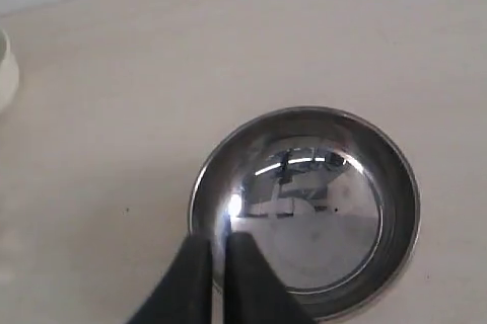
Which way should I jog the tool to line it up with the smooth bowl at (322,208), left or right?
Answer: right
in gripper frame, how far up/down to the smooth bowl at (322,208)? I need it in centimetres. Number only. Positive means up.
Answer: -9
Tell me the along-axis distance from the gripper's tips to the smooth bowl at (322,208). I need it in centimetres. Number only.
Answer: 20
